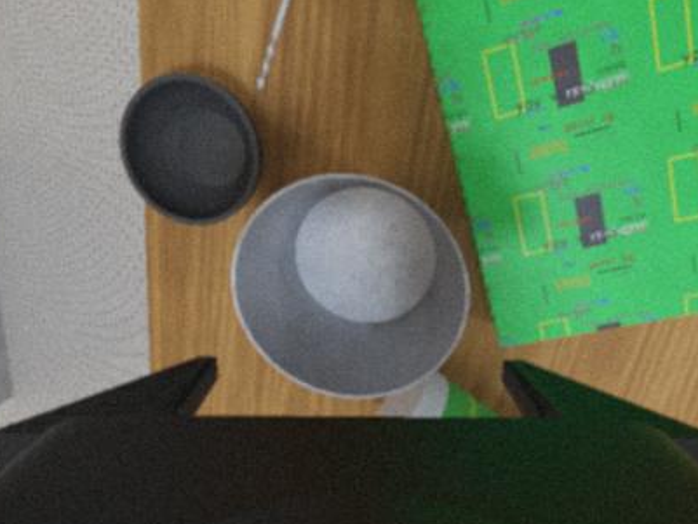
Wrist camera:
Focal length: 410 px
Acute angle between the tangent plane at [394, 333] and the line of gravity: 15 degrees
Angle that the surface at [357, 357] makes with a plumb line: 14 degrees
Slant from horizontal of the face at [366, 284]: 0 degrees
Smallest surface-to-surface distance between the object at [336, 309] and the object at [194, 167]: 2.0 cm
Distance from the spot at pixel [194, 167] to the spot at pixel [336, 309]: 12.7 cm
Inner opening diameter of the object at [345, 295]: 11.7 cm
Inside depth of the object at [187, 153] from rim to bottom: 2.5 cm
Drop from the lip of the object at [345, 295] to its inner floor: 5.9 cm
